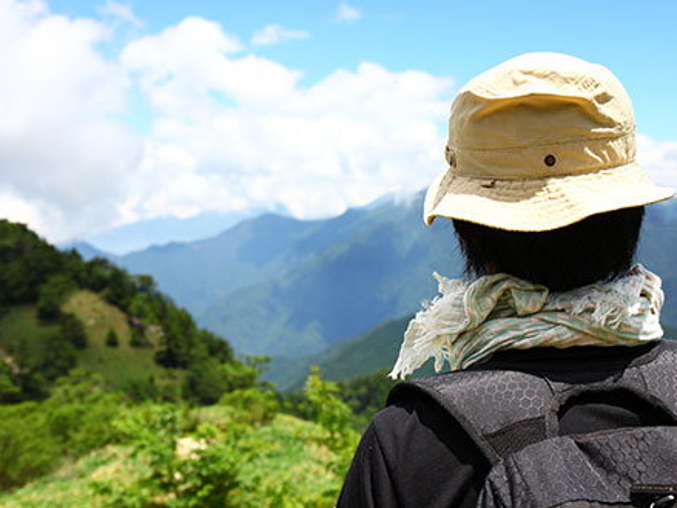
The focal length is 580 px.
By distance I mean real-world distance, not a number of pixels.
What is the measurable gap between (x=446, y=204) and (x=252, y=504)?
7.25m

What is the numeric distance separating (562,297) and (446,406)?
40 centimetres

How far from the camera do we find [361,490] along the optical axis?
4.06 ft

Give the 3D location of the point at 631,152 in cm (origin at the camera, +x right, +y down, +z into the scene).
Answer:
(73, -25, 142)

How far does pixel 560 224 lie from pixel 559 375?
326 millimetres

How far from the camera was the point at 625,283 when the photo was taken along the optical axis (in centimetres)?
134

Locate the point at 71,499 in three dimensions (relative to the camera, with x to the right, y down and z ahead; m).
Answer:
(-5.21, 4.81, 11.63)

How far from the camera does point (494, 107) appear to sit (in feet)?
4.28

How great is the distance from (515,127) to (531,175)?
119mm

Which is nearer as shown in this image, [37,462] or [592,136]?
[592,136]

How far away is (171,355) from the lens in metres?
70.4

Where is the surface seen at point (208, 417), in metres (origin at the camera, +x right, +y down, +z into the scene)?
(-5.13, 6.52, 23.42)

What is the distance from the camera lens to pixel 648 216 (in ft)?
5.13

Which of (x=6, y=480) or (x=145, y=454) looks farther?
(x=6, y=480)

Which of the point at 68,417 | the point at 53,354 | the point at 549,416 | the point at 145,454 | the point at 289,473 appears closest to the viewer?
the point at 549,416

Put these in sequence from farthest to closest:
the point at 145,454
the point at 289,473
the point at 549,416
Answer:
the point at 289,473 → the point at 145,454 → the point at 549,416

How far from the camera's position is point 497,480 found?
1076mm

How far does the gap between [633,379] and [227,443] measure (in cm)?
670

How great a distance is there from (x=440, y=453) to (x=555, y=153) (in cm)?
72

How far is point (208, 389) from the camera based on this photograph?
200 ft

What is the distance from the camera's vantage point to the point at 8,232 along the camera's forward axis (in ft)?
262

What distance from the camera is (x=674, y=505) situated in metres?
0.98

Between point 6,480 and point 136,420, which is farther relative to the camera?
point 6,480
